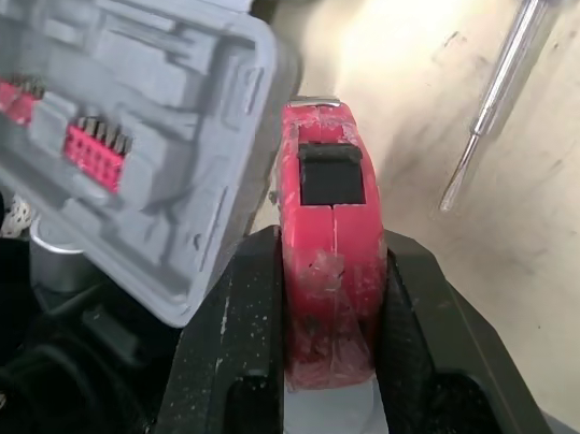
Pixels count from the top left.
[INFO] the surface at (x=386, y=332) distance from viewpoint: 7.3 cm
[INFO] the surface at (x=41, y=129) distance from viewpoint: 21.2 cm
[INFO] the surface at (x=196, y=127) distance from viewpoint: 17.3 cm
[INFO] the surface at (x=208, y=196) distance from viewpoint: 17.7 cm
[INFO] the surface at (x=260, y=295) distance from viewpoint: 6.6 cm
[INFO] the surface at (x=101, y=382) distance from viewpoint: 22.5 cm
